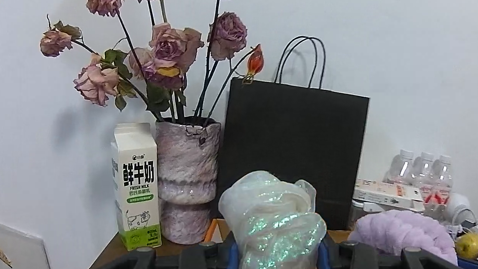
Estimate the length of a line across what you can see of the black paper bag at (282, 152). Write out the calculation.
Real size ≈ 25.5 cm
Edge pixels: (219, 144), (359, 163)
Size in the image = sqrt((359 - 219)^2 + (163 - 144)^2) = 141 px
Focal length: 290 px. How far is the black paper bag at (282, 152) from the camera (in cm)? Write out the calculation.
Depth = focal length * real size / size in the image = 290 * 25.5 / 141 = 52.4 cm
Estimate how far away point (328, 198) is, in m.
0.530
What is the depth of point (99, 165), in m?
0.591
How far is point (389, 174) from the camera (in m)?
0.652
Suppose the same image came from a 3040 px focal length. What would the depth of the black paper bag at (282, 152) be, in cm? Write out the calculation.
Depth = focal length * real size / size in the image = 3040 * 25.5 / 141 = 549.8 cm
